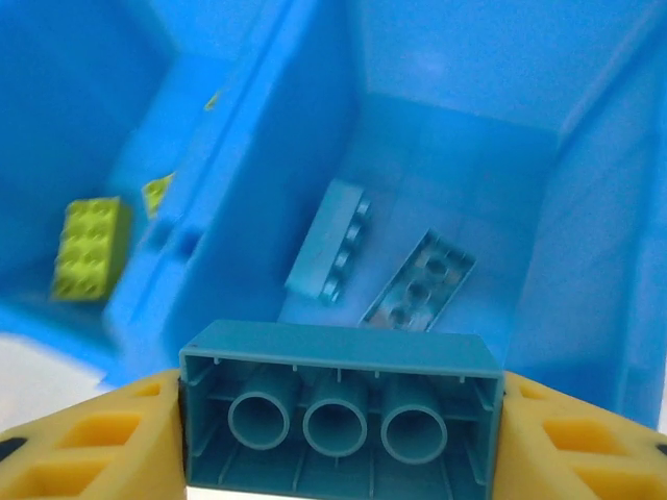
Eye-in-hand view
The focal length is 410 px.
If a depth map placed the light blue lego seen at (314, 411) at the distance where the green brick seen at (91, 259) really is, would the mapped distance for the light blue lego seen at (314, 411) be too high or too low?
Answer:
too high
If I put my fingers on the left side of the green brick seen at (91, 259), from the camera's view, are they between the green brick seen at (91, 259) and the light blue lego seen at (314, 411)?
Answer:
no
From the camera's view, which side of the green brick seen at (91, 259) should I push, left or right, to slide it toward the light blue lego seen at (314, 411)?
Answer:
left
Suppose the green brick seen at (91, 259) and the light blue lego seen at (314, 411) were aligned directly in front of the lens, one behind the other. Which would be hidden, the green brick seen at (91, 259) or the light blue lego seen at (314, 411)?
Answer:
the green brick
